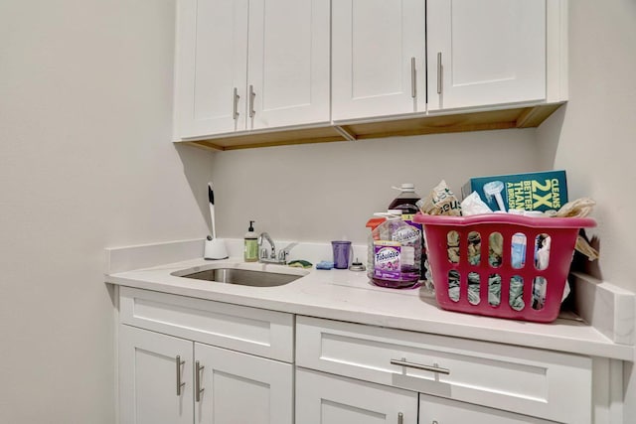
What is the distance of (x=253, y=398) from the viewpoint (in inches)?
36.5

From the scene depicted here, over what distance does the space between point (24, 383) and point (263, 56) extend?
1.44 metres

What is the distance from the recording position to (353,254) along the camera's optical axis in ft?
4.58

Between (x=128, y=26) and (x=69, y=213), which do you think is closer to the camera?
(x=69, y=213)

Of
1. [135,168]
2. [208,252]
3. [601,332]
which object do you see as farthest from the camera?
[208,252]

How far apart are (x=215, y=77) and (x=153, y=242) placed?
813mm

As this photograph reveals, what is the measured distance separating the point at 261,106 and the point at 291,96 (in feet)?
0.47

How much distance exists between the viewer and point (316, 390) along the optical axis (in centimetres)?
83

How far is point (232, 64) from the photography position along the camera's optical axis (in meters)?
1.33

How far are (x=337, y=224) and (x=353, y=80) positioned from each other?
0.65 meters

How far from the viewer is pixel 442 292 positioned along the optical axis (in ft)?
2.54

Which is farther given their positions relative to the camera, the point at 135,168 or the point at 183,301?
the point at 135,168

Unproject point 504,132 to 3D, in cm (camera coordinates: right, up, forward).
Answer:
(75, 32, 121)

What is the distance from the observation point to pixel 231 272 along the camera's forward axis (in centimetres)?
152

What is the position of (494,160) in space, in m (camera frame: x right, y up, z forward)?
(0.72, 0.21, 1.22)

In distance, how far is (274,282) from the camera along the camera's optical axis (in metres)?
1.41

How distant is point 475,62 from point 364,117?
1.29 feet

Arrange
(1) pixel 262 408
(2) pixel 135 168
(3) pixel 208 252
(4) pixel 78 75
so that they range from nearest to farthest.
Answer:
1. (1) pixel 262 408
2. (4) pixel 78 75
3. (2) pixel 135 168
4. (3) pixel 208 252

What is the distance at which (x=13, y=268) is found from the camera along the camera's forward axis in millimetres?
935

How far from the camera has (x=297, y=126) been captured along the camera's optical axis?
122 centimetres

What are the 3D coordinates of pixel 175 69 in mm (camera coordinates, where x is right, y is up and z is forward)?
(-700, 702, 1464)

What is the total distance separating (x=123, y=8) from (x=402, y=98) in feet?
3.98

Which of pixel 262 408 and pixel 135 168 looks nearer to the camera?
pixel 262 408
